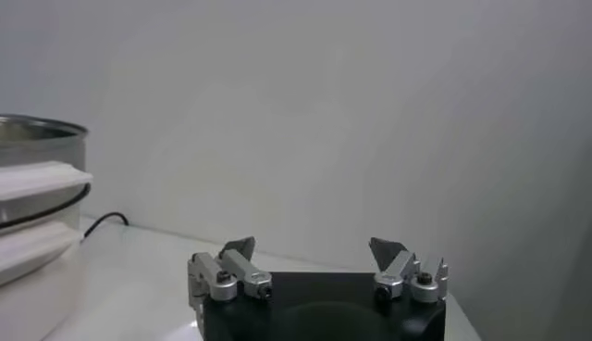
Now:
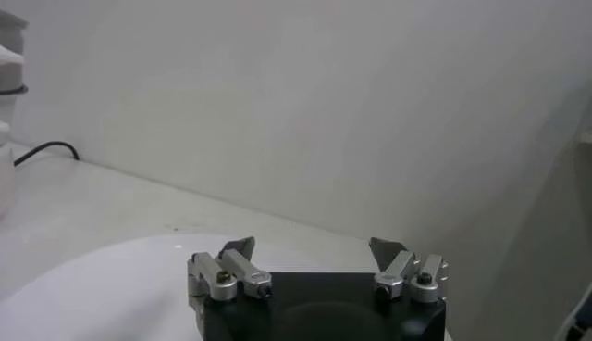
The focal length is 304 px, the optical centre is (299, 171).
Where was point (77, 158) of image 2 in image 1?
[127, 224]
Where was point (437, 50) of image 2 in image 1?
[463, 89]
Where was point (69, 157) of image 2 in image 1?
[121, 224]
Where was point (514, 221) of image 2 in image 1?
[572, 252]
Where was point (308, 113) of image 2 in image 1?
[340, 162]
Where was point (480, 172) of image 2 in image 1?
[525, 204]
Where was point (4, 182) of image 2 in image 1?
[79, 270]
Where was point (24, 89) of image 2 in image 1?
[88, 189]
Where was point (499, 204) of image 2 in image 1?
[550, 234]
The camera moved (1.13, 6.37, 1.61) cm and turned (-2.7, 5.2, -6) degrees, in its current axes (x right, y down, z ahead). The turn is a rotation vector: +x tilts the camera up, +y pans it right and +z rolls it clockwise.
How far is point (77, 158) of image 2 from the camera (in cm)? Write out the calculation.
Match in image 1: (127, 224)
Lens distortion: small
Corrected for the turn = (127, 224) rotated by (2.7, -5.2, 6) degrees = (85, 191)
Disparity in y = 191 − 158 = 33 px
Pixels from centre = 191 − 171 = 20 px
Depth = (focal length × move down − pixels from centre × move ahead) ÷ disparity = (304 × 6.37 − 20 × 1.61) ÷ 33 = (1936.48 − 32.2) ÷ 33 = 1904.28 ÷ 33 = 57.7 cm
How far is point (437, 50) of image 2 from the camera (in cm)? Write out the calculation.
Match in image 1: (463, 89)
Lens distortion: small
Corrected for the turn = (463, 89) rotated by (2.7, -5.2, 6) degrees = (439, 93)
Disparity in y = 93 − 50 = 43 px
Pixels from centre = 93 − 171 = -78 px
Depth = (focal length × move down − pixels from centre × move ahead) ÷ disparity = (304 × 6.37 − (-78) × 1.61) ÷ 43 = (1936.48 − (-125.58)) ÷ 43 = 2062.06 ÷ 43 = 48.0 cm
